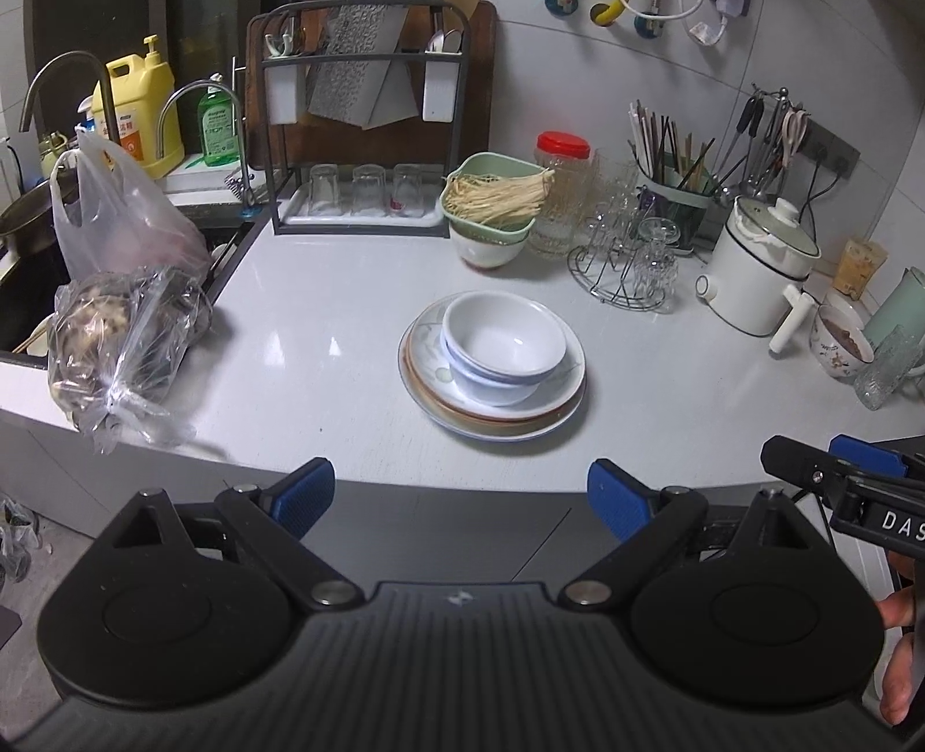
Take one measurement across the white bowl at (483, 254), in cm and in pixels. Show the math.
Actual size ≈ 8.9 cm
Edge pixels: (453, 243), (515, 256)
Size in the image = √((515 - 453)² + (256 - 243)²) = 63 px
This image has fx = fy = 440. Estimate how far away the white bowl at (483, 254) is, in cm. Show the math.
Depth = focal length × actual size / size in the image = 440 × 8.9 / 63 = 62.2 cm
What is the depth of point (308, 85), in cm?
49.7
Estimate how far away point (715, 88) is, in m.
0.599
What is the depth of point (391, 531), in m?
0.452
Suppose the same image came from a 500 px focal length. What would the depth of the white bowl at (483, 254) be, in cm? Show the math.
Depth = focal length × actual size / size in the image = 500 × 8.9 / 63 = 70.6 cm
